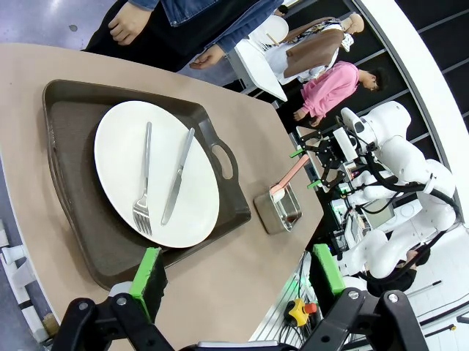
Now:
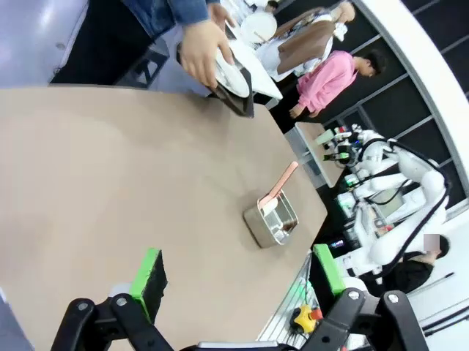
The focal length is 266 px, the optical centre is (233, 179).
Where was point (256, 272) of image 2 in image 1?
[263, 256]
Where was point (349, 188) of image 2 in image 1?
[342, 195]
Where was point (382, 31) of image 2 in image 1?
[387, 46]
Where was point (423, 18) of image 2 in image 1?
[427, 37]
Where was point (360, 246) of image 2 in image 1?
[350, 252]
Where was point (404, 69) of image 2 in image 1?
[405, 84]
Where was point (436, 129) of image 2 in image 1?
[431, 146]
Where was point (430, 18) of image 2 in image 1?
[434, 37]
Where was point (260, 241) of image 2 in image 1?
[268, 228]
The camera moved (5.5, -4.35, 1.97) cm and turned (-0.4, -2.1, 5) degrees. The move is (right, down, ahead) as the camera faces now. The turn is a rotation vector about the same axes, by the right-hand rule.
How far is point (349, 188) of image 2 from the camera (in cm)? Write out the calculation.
Match in image 1: (342, 195)
Lens distortion: too large to triangulate
Depth by eye ≈ 215.6 cm
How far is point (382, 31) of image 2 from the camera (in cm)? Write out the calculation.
Match in image 1: (387, 46)
Lens distortion: too large to triangulate
Depth by eye ≈ 332.4 cm
